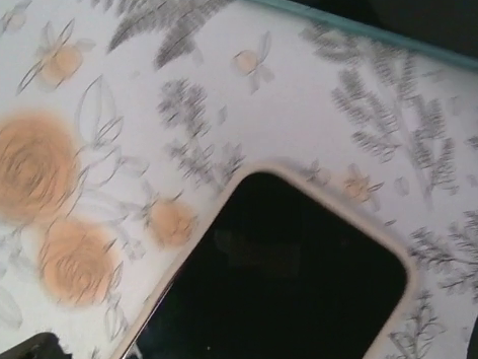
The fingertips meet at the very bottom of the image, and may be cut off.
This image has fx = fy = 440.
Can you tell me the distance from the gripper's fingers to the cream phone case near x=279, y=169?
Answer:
approximately 8 cm
